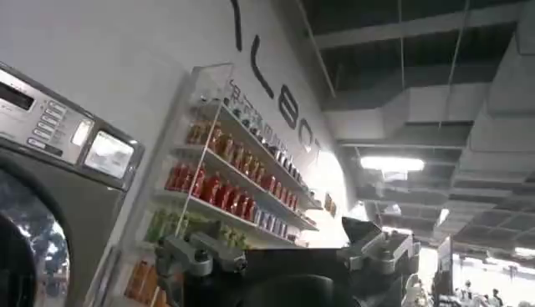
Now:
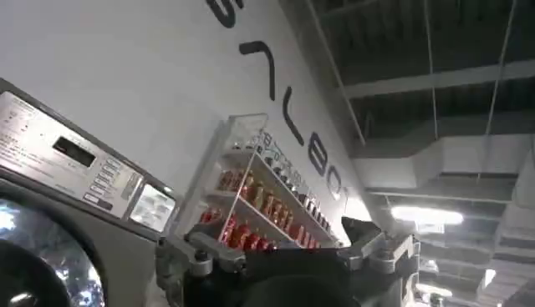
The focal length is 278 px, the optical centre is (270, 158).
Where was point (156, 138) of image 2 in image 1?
[114, 91]
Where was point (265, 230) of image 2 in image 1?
[236, 182]
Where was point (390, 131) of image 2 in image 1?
[360, 82]
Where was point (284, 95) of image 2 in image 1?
[252, 45]
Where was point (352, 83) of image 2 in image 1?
[322, 32]
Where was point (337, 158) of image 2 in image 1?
[308, 111]
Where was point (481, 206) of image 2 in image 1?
[440, 152]
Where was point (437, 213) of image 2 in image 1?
[401, 161]
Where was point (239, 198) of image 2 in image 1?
[207, 150]
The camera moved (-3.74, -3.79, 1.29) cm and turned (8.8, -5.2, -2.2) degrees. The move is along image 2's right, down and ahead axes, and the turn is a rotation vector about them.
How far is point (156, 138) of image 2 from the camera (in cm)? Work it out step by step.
In image 1: (114, 91)
Lens distortion: small
Corrected for the turn = (114, 91) rotated by (-8.8, 5.2, 2.2) degrees = (151, 132)
Disparity in y = 132 − 138 = -6 px, too small to triangulate
Depth ≈ 155.9 cm
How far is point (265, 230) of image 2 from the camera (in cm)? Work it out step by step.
In image 1: (236, 182)
Lens distortion: small
Corrected for the turn = (236, 182) rotated by (-8.8, 5.2, 2.2) degrees = (259, 225)
Disparity in x = 259 − 265 = -6 px, too small to triangulate
Depth ≈ 202.8 cm
